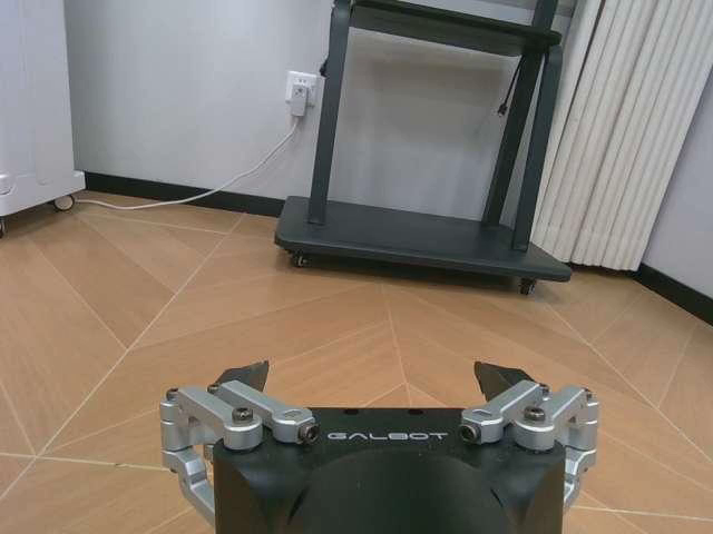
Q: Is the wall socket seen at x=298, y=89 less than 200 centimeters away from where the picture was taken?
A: yes
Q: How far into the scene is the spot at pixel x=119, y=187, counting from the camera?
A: 135 centimeters
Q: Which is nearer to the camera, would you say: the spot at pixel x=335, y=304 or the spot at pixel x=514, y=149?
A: the spot at pixel x=335, y=304
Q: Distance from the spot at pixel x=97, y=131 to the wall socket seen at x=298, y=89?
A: 62 centimeters
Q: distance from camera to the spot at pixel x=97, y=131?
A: 129 centimeters
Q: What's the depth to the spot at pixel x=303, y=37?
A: 122 centimeters
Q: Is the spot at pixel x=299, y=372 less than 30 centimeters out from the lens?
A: no
